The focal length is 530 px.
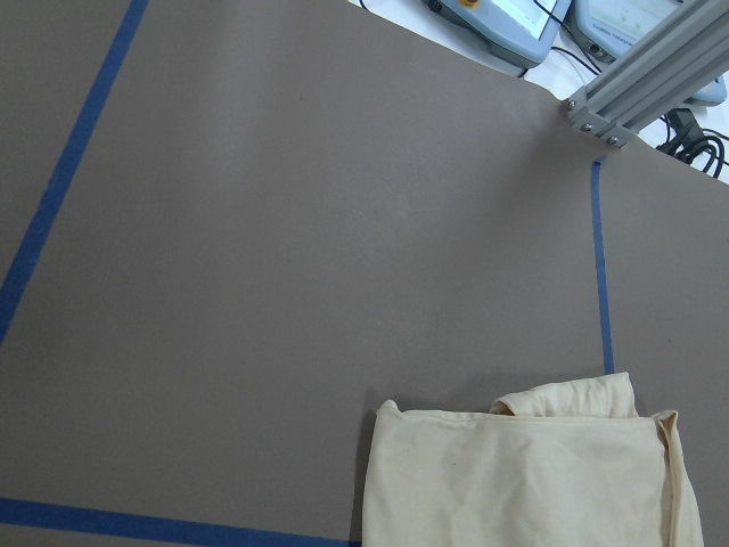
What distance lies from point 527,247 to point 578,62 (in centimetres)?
44.1

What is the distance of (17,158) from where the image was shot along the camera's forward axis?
286 mm

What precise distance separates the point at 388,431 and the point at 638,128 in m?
0.375

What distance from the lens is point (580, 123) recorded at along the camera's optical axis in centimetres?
49.1

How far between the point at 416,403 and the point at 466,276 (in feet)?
0.343

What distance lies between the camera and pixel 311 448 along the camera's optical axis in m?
0.296

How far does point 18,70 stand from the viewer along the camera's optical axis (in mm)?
303

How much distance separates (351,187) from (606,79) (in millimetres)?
264

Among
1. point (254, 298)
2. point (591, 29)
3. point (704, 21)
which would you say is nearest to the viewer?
point (254, 298)

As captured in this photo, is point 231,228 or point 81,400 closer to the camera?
point 81,400

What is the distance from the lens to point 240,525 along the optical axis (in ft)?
0.877

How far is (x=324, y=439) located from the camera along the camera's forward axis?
301 millimetres

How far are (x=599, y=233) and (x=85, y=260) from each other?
0.400 meters

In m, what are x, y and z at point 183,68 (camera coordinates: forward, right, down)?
(0.349, -0.119, -0.137)

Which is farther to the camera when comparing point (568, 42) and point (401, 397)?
point (568, 42)

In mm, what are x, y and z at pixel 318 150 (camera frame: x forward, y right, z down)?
(371, -33, -88)

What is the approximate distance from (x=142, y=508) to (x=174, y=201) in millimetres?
167

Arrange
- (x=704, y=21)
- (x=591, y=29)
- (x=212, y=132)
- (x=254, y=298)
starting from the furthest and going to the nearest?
1. (x=591, y=29)
2. (x=704, y=21)
3. (x=212, y=132)
4. (x=254, y=298)

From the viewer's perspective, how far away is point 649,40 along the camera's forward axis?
0.421 m

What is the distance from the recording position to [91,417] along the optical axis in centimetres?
25.7

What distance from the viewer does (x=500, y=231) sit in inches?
16.36

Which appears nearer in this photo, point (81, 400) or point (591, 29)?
point (81, 400)

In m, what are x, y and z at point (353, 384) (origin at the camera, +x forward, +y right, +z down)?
(0.320, -0.007, 0.065)
